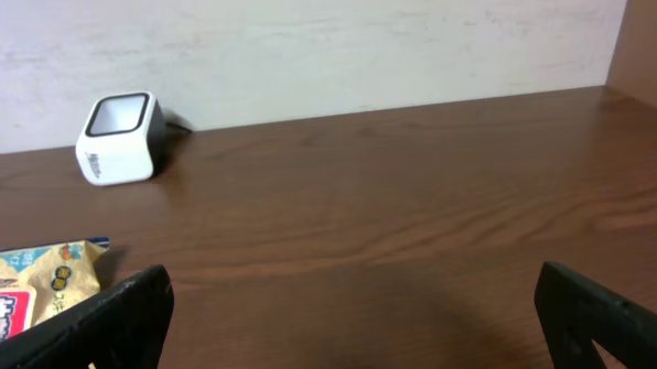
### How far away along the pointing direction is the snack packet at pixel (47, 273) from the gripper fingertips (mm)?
Approx. 144 millimetres

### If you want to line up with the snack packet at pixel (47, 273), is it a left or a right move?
Left

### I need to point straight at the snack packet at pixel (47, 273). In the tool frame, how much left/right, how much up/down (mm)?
Left: 237 millimetres; down: 118 millimetres

